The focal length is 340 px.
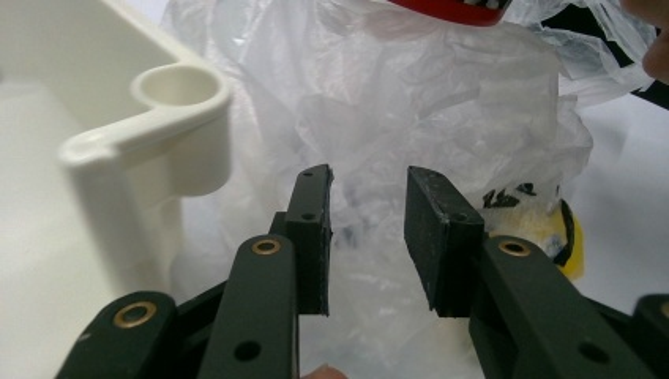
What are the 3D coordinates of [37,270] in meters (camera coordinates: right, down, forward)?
(-0.102, 0.028, 0.117)

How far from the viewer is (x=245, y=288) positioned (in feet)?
0.193

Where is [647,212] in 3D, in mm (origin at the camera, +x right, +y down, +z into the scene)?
(186, 13, 202)

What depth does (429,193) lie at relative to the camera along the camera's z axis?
88 mm

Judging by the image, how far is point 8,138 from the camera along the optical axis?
15.4 centimetres

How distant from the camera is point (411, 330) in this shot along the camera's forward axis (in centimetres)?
12.8

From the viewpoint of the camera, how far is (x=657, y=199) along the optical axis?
0.694ft

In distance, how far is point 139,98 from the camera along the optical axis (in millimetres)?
66

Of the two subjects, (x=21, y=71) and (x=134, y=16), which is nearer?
(x=134, y=16)

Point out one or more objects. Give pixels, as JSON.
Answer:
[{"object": "yellow packet", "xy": [565, 237]}]

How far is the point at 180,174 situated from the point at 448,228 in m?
0.059

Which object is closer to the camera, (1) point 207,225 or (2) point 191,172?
(2) point 191,172

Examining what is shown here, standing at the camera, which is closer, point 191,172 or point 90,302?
point 191,172

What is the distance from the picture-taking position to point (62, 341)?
0.104 m

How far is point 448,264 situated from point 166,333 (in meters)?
0.056

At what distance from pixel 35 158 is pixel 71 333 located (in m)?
0.088

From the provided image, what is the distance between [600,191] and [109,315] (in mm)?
253

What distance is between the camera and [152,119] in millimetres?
62
